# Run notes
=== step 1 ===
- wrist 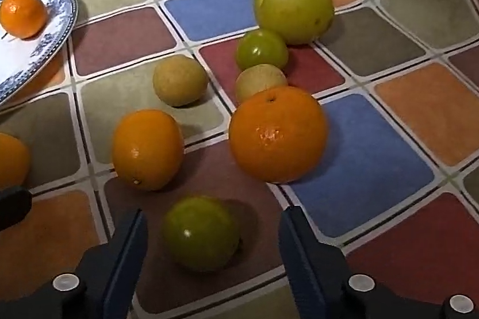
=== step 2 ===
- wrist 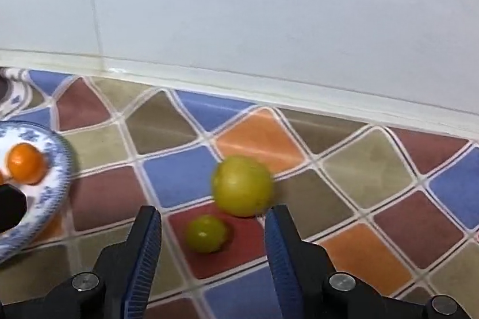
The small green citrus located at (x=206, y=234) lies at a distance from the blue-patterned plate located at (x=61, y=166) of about one hundred sixty-three millimetres.
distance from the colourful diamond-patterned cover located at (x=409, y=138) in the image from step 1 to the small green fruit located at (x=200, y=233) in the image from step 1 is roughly one hundred twenty millimetres
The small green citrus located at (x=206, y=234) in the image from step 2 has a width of thirty-four millimetres.
